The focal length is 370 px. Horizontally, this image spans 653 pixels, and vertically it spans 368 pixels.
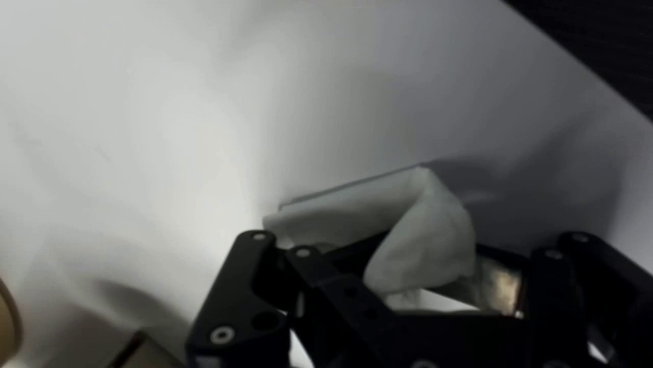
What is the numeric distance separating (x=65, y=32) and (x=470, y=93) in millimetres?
145

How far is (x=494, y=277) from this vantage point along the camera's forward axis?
129 mm

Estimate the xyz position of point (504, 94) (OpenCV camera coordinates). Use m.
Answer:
(0.058, -0.030, 0.124)

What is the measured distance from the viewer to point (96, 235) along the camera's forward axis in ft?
0.552

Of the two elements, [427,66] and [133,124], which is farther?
[133,124]

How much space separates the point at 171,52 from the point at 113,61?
0.023 metres

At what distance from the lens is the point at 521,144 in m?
0.130

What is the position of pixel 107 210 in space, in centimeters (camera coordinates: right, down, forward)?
(-9.6, 1.1, 16.2)

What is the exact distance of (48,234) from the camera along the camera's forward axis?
17.2 centimetres

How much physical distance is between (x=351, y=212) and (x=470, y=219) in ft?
0.140

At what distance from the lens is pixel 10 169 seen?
0.531 feet

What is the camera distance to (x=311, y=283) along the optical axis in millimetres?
101

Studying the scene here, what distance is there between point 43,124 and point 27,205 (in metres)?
0.042

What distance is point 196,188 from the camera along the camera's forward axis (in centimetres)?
15.2

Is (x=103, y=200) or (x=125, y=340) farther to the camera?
(x=125, y=340)

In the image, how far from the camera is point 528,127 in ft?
0.417

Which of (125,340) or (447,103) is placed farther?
(125,340)

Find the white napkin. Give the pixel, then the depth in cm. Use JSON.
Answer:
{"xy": [431, 235], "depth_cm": 12.9}

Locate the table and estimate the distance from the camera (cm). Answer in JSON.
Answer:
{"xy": [168, 127], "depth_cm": 14.4}
